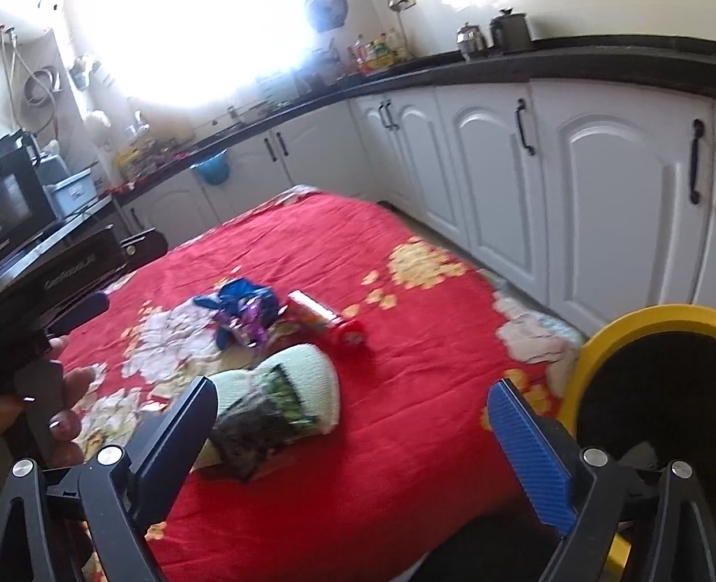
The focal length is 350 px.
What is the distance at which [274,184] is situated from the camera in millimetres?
1648

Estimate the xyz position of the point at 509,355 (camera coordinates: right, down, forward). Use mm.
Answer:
(109, 46, 234)

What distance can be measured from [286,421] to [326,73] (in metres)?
2.17

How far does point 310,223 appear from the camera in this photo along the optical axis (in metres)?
0.54

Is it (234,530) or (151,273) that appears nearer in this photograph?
(234,530)

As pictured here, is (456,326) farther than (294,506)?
Yes

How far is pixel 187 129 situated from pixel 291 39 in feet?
2.83

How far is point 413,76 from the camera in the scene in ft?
2.94

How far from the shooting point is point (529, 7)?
33.59 inches

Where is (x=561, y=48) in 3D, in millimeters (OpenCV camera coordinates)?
(710, -839, 855)

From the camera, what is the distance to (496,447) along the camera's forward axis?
0.20 metres

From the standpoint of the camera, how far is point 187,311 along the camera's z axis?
450mm

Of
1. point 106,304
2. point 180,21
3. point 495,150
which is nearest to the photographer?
point 106,304

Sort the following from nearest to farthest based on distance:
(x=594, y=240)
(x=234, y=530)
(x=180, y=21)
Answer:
1. (x=234, y=530)
2. (x=594, y=240)
3. (x=180, y=21)

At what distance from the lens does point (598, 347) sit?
0.27 m

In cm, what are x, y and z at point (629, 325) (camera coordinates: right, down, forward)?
(26.5, 3.5, 26.8)

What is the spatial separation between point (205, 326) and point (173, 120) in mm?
2016

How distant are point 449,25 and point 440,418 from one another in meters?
1.79

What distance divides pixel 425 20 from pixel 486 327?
188.3 centimetres

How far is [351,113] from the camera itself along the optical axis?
1.61 metres

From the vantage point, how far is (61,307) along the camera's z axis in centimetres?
12.2

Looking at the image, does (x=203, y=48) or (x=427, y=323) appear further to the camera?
(x=203, y=48)

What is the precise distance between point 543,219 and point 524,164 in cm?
13.7
